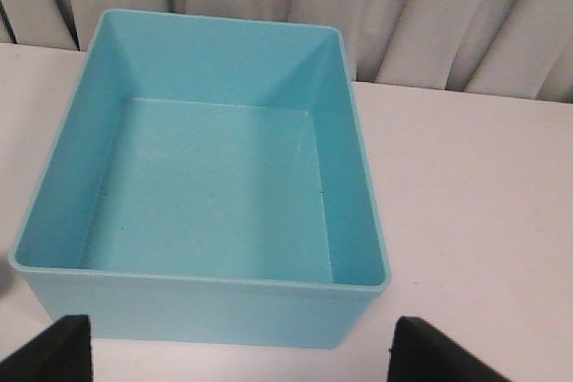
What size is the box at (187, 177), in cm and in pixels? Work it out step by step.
True size: about 23.5 cm
Edge pixels: (46, 169), (369, 189)
Size in the image = sqrt((369 - 46)^2 + (189 - 169)^2) = 324 px
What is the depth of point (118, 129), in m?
0.53
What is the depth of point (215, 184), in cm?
50.0
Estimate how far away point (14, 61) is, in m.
0.59
